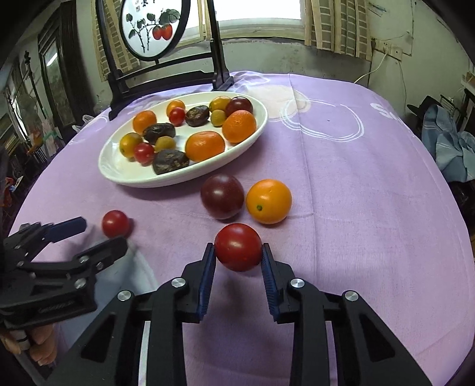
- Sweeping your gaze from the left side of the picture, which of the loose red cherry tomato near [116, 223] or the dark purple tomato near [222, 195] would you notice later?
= the dark purple tomato
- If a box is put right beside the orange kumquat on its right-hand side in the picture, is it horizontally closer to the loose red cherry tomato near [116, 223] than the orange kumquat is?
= no
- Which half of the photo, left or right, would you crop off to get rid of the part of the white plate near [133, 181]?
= left
